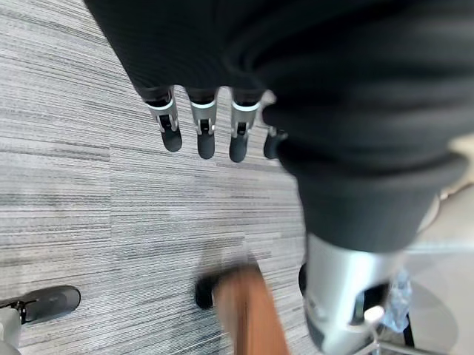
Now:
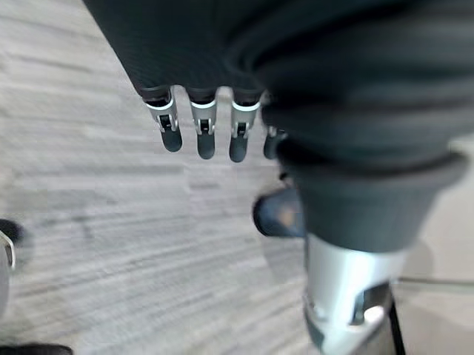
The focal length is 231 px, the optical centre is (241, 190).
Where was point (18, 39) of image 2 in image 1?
[128, 149]
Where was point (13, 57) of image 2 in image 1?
[125, 165]
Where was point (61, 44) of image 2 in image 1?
[160, 148]
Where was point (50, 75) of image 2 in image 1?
[153, 178]
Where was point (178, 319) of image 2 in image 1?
out of view
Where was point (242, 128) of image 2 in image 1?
on the gripper
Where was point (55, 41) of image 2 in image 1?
[156, 147]
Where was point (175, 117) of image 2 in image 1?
on the gripper
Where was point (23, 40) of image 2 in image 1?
[132, 149]
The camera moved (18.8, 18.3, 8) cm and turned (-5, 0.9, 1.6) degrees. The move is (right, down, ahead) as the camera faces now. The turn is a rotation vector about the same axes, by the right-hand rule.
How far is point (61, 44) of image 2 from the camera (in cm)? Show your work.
Match in image 1: (160, 148)
Lens distortion: small
Without the rotation = (160, 148) rotated by (5, -0.9, -1.6) degrees = (153, 129)
Parallax in x = 153 − 61 = 92 px
Pixels from centre = 153 − 241 = -88 px
Depth = (focal length × move right − pixels from centre × move ahead) / parallax = (231 × 18.8 − (-88) × 8) / 92 = (4342.8 − (-704)) / 92 = 5046.8 / 92 = 54.9 cm
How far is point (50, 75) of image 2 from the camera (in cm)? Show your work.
Match in image 1: (153, 178)
Lens distortion: small
Without the rotation = (153, 178) rotated by (5, -0.9, -1.6) degrees = (148, 160)
Parallax in x = 148 − 50 = 98 px
Pixels from centre = 148 − 241 = -93 px
Depth = (focal length × move right − pixels from centre × move ahead) / parallax = (231 × 18.8 − (-93) × 8) / 98 = (4342.8 − (-744)) / 98 = 5086.8 / 98 = 51.9 cm
